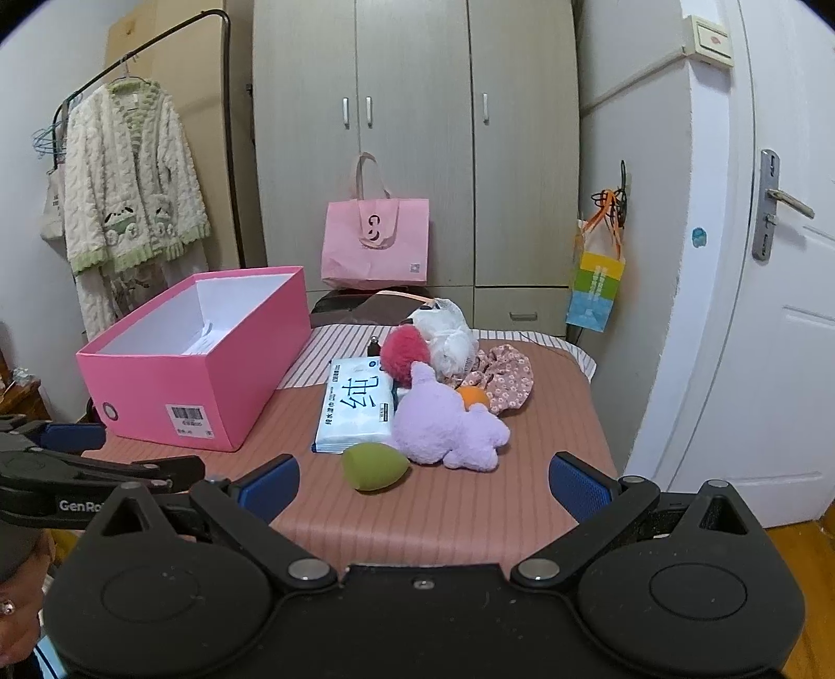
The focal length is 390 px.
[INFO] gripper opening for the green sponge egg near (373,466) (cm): 5.5
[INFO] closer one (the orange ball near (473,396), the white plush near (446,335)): orange ball
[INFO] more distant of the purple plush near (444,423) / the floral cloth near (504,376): floral cloth
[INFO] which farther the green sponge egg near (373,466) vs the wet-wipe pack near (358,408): wet-wipe pack
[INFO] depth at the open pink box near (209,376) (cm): 30.7
